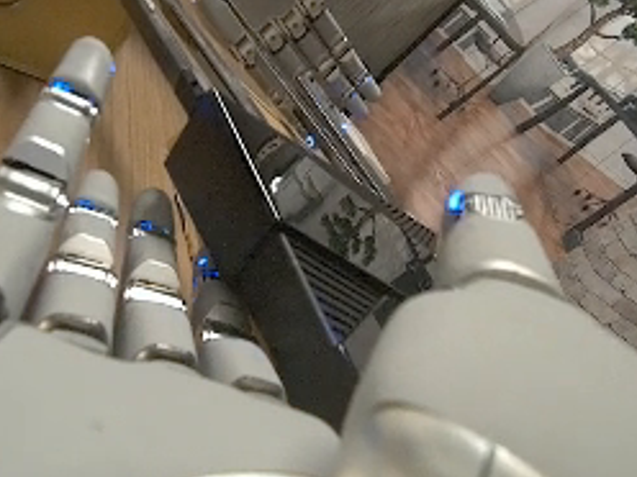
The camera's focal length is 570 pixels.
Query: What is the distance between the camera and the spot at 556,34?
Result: 36.8 in
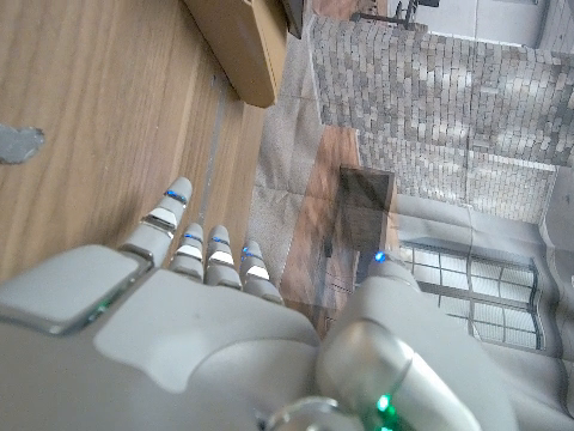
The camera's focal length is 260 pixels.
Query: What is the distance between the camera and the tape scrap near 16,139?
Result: 4.4 in
